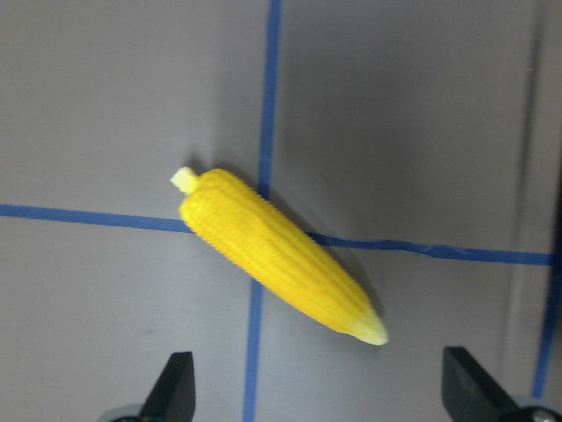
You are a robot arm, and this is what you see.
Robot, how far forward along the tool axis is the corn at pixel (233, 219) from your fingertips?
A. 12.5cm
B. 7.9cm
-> A
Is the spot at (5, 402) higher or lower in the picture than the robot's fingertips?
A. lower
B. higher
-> A
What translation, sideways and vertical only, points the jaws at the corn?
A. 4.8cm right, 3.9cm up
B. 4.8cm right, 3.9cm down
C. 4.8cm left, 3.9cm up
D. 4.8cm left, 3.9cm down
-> C
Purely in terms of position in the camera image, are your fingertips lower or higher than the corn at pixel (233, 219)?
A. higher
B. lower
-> B
